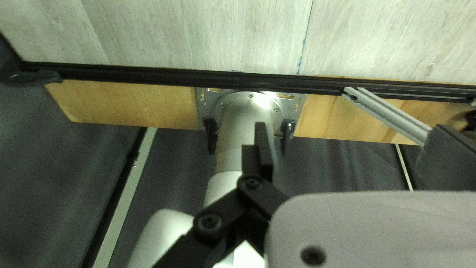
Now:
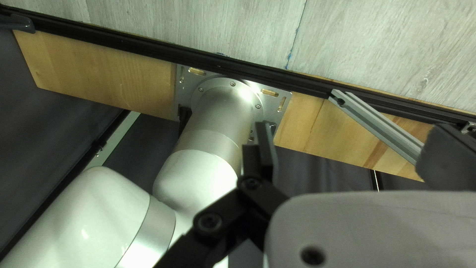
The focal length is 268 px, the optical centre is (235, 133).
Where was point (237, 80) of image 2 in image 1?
[254, 92]
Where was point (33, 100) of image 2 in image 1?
[71, 134]
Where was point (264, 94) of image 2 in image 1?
[281, 98]
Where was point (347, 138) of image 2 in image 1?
[362, 122]
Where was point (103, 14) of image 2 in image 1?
[120, 55]
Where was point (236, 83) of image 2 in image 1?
[254, 94]
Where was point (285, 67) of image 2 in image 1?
[297, 73]
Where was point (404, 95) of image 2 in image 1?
[413, 79]
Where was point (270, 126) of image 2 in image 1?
[290, 124]
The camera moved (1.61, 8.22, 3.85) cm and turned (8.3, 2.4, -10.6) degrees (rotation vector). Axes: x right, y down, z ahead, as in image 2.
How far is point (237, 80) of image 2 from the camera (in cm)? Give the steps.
Match in image 1: (254, 92)
Lens distortion: small
Corrected for the turn = (254, 92) rotated by (-8.3, -2.4, 10.6) degrees = (246, 134)
Shift in y = 134 - 80 = 54 px
Pixels from centre = 134 - 133 = 1 px
Depth = (focal length * move down - pixels from centre * move ahead) / shift = (268 * 8.22 - 1 * 3.85) / 54 = (2202.96 - 3.85) / 54 = 2199.11 / 54 = 40.7 cm
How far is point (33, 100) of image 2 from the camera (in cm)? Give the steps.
Match in image 1: (71, 134)
Lens distortion: small
Corrected for the turn = (71, 134) rotated by (-8.3, -2.4, 10.6) degrees = (54, 141)
Shift in y = 141 - 100 = 41 px
Pixels from centre = 141 - 133 = 8 px
Depth = (focal length * move down - pixels from centre * move ahead) / shift = (268 * 8.22 - 8 * 3.85) / 41 = (2202.96 - 30.8) / 41 = 2172.16 / 41 = 53.0 cm
